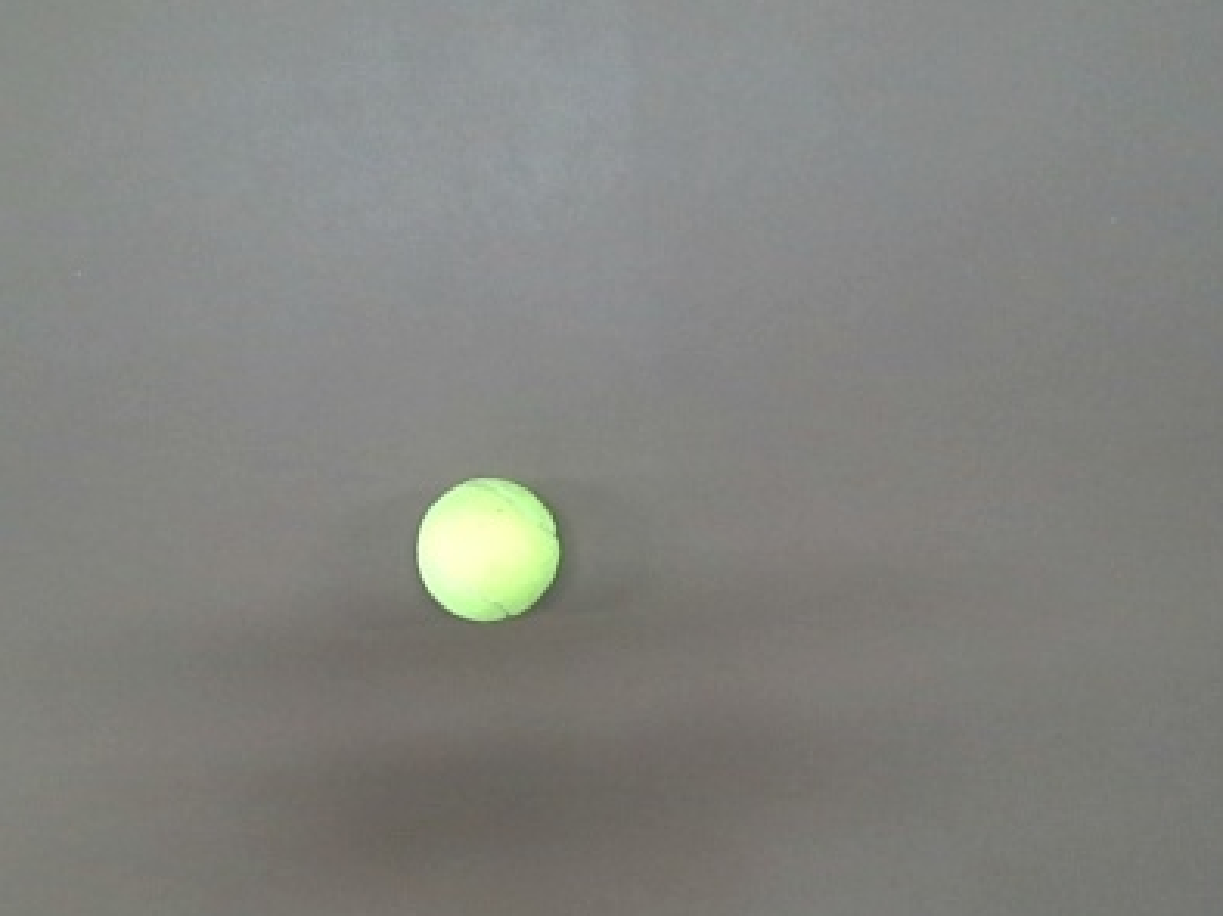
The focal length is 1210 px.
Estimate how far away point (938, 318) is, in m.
0.571
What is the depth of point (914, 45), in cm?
54.8
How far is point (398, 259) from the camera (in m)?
0.569
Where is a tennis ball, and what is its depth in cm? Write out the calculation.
Position in the image: (491, 529)
Opposite edges: (417, 549), (557, 549)
Span in pixels = 557 - 417 = 140 px
Real span ≈ 6.4 cm
Depth = focal length · real span / span in pixels = 1210 · 6.4 / 140 = 55.3 cm
